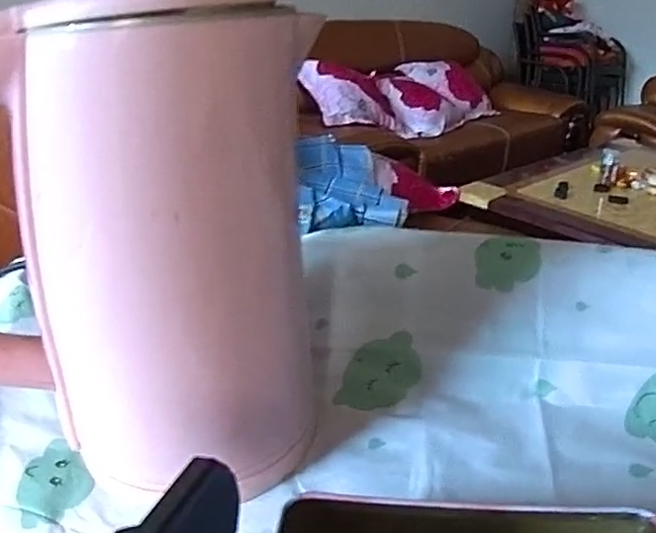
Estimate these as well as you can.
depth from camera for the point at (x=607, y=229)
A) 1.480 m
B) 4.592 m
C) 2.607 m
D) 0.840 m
A

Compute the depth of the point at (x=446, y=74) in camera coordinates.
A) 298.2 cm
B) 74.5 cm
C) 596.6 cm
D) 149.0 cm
A

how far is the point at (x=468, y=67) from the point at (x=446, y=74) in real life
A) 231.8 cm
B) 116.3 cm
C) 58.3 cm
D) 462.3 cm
C

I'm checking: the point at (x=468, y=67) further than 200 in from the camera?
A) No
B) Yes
A

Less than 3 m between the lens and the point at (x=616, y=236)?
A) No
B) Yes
B

